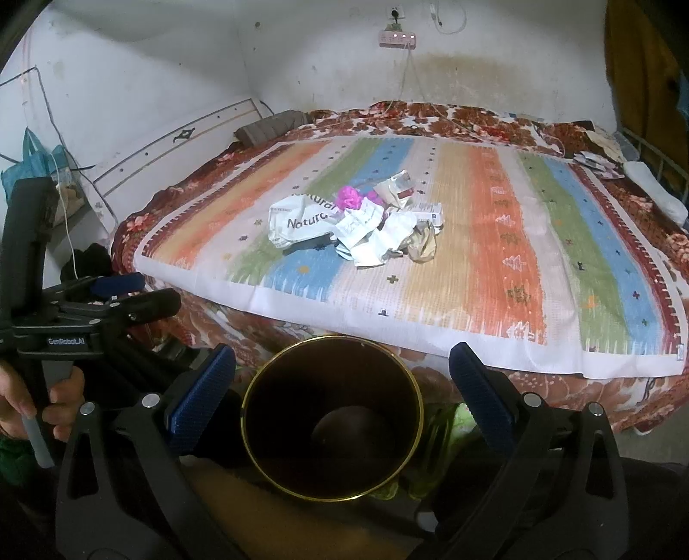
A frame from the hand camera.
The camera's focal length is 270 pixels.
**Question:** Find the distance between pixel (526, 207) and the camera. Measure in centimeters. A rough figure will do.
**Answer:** 48 centimeters, roughly.

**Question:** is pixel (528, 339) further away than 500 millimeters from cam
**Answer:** No.

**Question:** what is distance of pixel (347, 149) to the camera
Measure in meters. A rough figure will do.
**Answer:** Roughly 0.89 meters from the viewpoint.

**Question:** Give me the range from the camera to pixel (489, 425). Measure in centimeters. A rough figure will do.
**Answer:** Roughly 7 centimeters from the viewpoint.

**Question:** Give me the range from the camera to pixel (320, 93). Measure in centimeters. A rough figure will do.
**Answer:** It's roughly 126 centimeters from the lens.

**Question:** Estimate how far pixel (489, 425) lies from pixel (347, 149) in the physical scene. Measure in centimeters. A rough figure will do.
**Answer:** Just about 96 centimeters.

